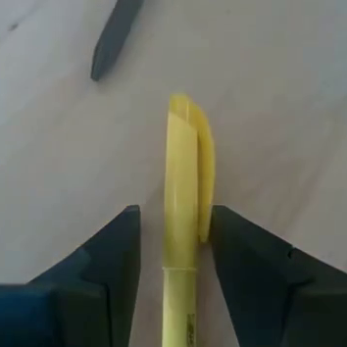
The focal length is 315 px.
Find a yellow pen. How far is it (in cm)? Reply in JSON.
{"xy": [180, 186], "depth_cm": 10.0}
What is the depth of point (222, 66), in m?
0.122
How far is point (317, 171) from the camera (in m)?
0.108
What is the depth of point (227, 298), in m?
0.092
